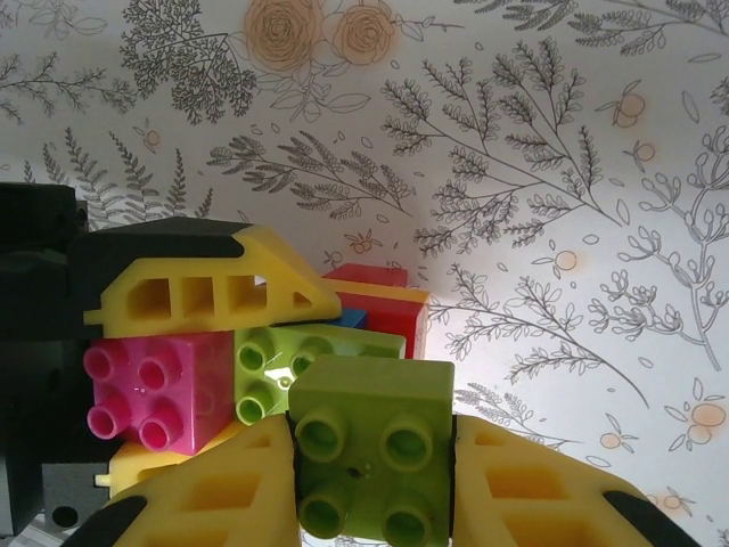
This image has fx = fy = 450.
Question: To keep the magenta brick near (163, 388) from colliding with the square green brick near (373, 416), which sideways direction in the image should it not be moved, left or right?
Answer: right

Question: Of the two sideways gaps around the magenta brick near (163, 388), is the gap to the left border the smaller one?
Answer: yes

